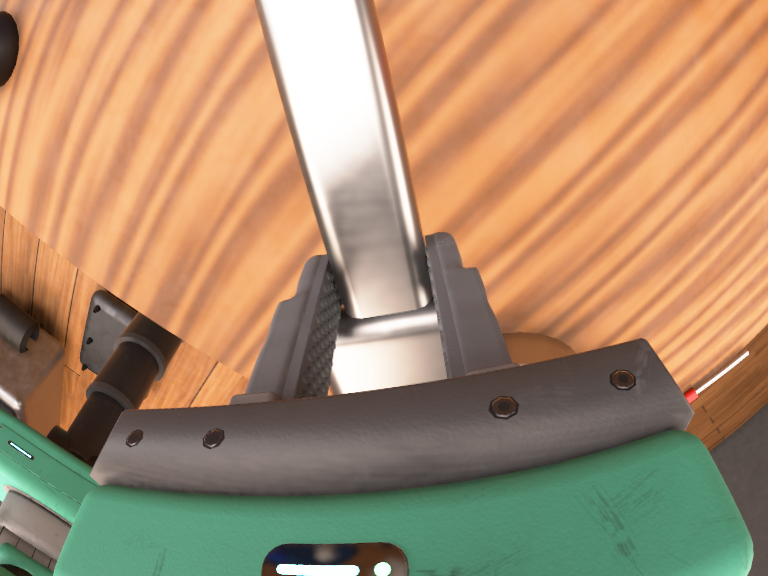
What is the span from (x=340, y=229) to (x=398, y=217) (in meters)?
0.019

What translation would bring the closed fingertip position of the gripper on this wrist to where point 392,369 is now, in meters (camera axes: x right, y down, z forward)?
(0.004, 0.041, 0.002)

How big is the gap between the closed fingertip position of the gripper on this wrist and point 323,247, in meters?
0.251

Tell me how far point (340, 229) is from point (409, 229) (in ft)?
0.074

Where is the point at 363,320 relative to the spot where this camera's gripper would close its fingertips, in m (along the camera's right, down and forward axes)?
(-0.007, 0.021, -0.005)

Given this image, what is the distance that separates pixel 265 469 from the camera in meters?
0.056

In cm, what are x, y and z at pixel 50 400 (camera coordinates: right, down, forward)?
(-176.8, 59.6, 151.5)

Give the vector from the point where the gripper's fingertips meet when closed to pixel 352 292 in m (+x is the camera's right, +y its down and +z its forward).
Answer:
(-0.011, 0.010, -0.011)

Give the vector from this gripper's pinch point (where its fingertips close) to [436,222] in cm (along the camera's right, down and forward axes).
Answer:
(5.2, -5.5, 22.5)

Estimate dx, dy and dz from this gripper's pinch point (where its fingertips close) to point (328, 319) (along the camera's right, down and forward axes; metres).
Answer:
(-0.018, 0.019, -0.023)

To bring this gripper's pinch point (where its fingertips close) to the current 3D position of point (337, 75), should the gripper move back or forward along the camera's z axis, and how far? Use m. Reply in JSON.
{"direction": "back", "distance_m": 0.051}

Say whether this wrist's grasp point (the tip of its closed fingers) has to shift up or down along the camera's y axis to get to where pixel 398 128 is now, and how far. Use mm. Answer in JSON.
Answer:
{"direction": "up", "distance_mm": 40}

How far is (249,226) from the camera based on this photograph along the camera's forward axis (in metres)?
0.381

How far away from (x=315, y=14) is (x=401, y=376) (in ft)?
0.435

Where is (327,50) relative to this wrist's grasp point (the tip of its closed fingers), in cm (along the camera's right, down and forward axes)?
(-1.5, -5.9, -5.5)

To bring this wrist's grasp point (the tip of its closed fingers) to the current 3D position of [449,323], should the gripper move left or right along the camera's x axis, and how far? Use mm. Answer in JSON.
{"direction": "right", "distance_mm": 17}

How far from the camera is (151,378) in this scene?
0.760 m

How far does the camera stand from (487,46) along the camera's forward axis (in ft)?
0.943

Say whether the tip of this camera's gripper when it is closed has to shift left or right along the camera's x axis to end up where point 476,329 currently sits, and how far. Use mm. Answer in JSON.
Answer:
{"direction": "right", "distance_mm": 23}

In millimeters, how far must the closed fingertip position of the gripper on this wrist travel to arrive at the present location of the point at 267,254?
275
